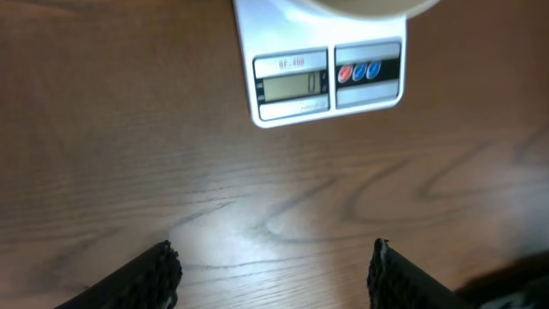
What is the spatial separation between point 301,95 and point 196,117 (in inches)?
3.76

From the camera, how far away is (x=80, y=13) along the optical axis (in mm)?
231

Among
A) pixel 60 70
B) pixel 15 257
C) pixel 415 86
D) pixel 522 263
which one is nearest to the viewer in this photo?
pixel 60 70

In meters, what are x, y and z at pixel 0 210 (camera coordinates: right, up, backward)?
(-0.226, -0.046, -0.248)

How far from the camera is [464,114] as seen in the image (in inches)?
13.27

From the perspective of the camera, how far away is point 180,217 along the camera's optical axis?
286 mm

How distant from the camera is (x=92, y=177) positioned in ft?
0.85

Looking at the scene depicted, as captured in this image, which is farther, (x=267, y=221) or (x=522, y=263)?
(x=522, y=263)

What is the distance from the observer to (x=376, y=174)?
0.33 metres

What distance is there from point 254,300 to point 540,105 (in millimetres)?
409

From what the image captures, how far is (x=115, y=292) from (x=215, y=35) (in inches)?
9.22

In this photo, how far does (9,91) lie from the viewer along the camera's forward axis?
231 millimetres

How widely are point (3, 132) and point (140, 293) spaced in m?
0.25

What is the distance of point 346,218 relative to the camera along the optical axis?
0.33 metres

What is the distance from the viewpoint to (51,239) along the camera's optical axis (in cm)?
26.3

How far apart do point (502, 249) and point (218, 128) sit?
0.41 meters

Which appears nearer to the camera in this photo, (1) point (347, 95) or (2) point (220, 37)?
(2) point (220, 37)

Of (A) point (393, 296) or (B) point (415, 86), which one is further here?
(B) point (415, 86)

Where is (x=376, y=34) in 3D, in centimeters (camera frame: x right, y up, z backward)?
(9.1, 10.7, -27.0)

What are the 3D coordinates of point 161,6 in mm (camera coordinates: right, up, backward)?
(-91, 119, -243)

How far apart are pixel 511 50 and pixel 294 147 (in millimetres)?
271

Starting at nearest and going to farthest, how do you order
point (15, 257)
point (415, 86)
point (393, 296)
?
point (393, 296) < point (15, 257) < point (415, 86)

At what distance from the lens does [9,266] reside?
260mm
